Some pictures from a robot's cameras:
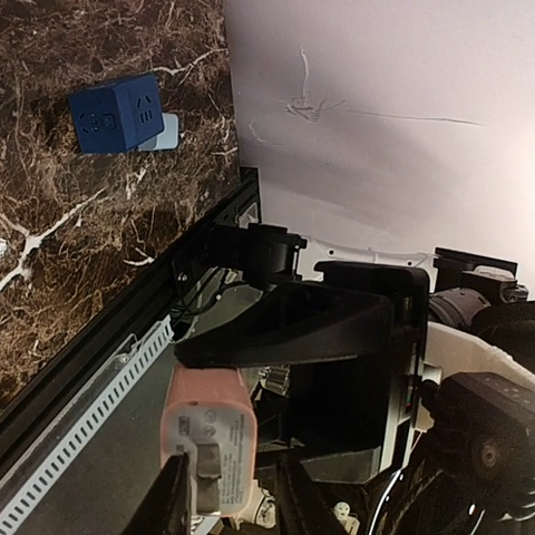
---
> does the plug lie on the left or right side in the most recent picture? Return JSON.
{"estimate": "left"}
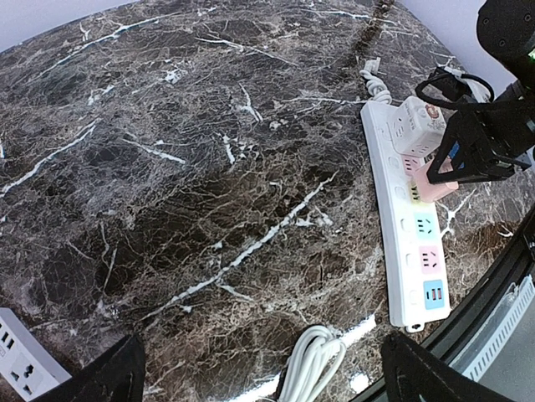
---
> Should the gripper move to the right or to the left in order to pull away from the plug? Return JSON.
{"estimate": "left"}
